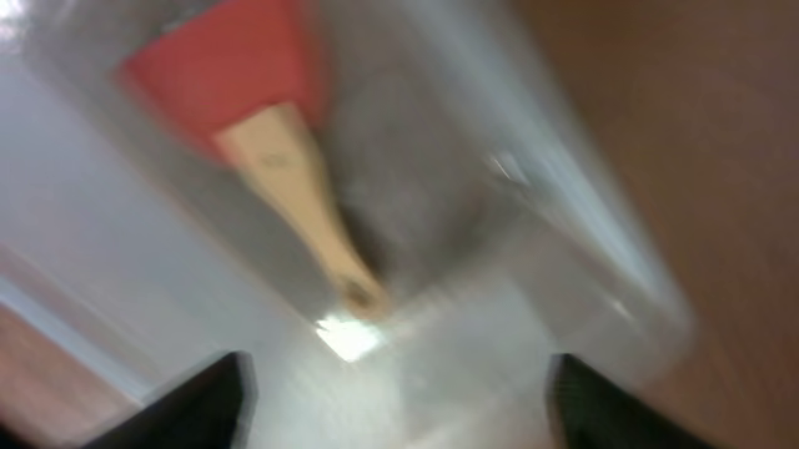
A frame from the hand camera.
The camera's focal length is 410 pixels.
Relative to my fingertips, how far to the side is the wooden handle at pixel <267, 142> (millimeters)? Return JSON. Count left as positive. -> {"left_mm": 67}
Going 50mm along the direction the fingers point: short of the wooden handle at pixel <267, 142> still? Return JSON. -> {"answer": true}
